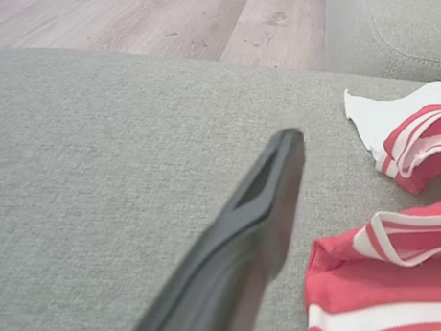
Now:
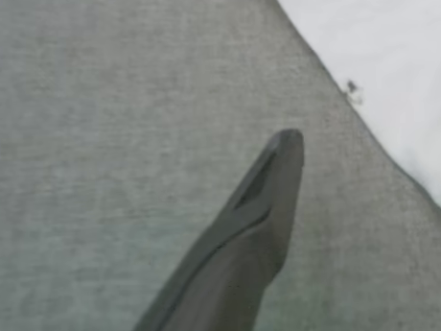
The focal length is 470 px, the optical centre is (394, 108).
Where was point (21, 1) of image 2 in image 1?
[151, 259]
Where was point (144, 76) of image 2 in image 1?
out of view
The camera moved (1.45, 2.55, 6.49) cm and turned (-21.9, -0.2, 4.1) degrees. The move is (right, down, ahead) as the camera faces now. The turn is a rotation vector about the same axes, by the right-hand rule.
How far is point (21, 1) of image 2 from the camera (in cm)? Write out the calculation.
Same point in image 1: (151, 259)
Lens distortion: too large to triangulate
Depth ≈ 13.8 cm
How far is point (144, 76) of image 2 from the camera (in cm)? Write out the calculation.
Same point in image 1: out of view, so can't triangulate
Depth ≈ 12.5 cm
